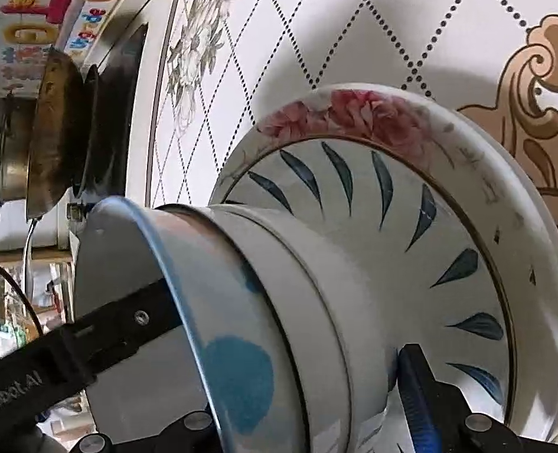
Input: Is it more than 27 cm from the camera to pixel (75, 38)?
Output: Yes.
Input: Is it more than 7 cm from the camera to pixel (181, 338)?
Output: Yes.
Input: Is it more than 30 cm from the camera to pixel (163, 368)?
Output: No.
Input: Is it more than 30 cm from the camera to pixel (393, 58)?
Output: No.
